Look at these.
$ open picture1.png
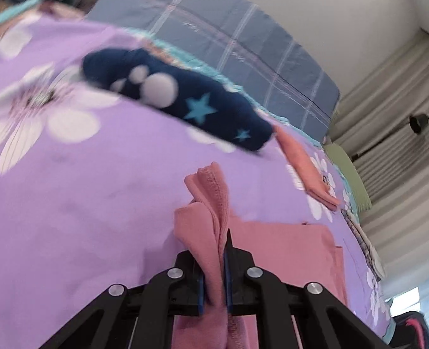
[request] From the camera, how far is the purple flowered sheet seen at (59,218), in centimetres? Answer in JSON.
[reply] {"value_cm": 11.9}
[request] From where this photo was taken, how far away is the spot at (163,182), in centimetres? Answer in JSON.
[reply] {"value_cm": 20.8}
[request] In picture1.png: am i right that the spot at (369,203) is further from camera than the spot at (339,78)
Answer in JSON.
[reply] {"value": false}
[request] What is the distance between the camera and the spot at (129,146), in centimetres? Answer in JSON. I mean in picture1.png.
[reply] {"value_cm": 21.1}
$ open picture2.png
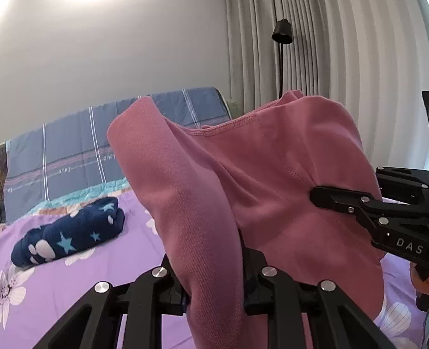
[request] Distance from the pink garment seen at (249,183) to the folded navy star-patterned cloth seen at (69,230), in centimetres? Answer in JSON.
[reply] {"value_cm": 45.7}
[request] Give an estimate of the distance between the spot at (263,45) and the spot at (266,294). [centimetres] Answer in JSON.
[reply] {"value_cm": 156.0}
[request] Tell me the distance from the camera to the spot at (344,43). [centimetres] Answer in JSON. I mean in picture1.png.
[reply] {"value_cm": 94.1}
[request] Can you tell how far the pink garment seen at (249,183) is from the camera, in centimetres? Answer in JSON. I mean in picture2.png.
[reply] {"value_cm": 15.6}
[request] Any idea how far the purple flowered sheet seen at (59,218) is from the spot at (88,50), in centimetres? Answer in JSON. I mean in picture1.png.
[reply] {"value_cm": 35.4}
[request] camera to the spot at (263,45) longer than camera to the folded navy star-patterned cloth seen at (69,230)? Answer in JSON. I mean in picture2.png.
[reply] {"value": true}
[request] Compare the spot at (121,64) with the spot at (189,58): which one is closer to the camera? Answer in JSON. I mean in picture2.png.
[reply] {"value": "spot at (121,64)"}
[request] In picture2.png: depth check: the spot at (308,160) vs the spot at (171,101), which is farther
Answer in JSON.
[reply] {"value": "spot at (171,101)"}
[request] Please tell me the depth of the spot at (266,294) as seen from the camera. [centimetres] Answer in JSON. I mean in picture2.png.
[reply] {"value_cm": 6.5}
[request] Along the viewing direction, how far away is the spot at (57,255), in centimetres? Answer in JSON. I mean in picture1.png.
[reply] {"value_cm": 10.2}
